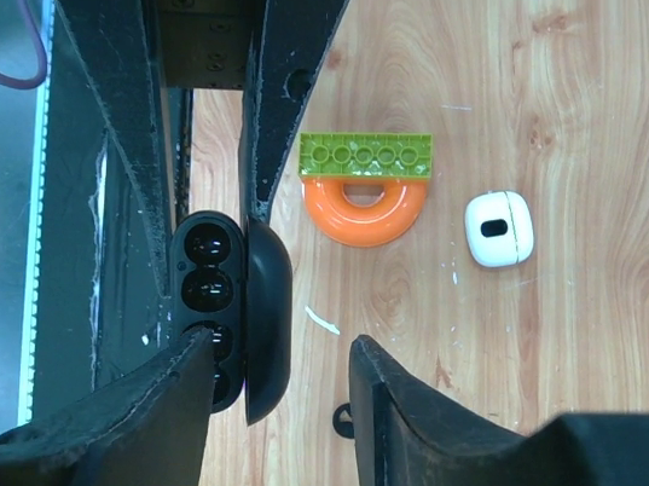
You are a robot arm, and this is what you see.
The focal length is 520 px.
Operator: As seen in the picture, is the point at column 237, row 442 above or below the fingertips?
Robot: below
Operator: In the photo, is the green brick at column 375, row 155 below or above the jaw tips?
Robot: above
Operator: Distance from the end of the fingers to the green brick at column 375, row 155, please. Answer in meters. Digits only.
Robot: 0.260
